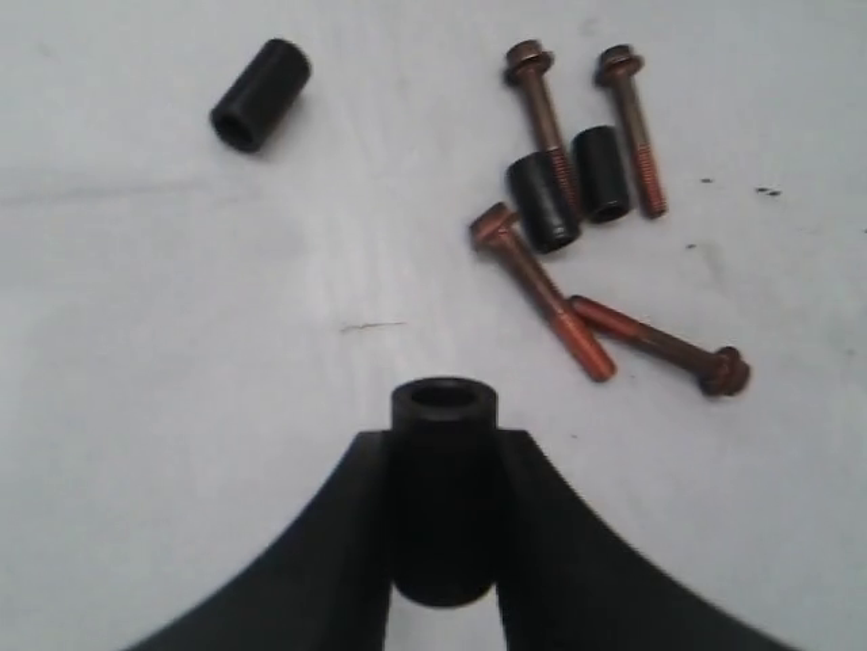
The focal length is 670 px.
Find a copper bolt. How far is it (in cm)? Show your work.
Location: (492, 231)
Opposite edges: (482, 216), (613, 362)
Apparent size = √((613 - 482)² + (362 - 216)²) = 196 px
Actual size ≈ 6.8 cm
Depth = focal length · actual size / apparent size = 670 · 6.8 / 196 = 23.2 cm
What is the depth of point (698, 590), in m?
0.221
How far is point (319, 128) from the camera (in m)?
0.222
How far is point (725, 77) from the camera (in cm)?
32.4
